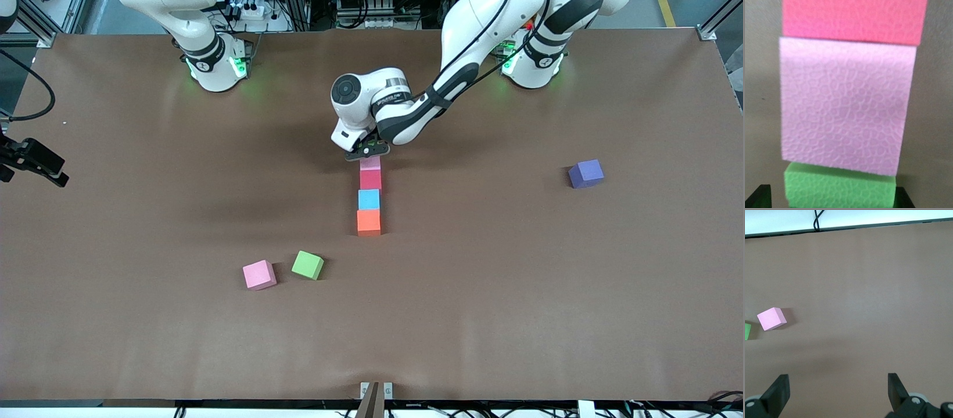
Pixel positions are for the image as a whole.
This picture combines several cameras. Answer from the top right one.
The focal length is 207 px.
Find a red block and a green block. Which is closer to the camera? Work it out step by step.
Red block: pixel (854, 14), depth: about 9.0 cm
Green block: pixel (839, 193), depth: about 11.7 cm
Comparison: 9.0 < 11.7
Answer: red block
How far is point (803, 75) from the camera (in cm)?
9.9
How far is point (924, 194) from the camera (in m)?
0.173
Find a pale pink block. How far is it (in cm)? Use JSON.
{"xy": [844, 113], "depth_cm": 10.2}
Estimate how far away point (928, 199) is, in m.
0.174
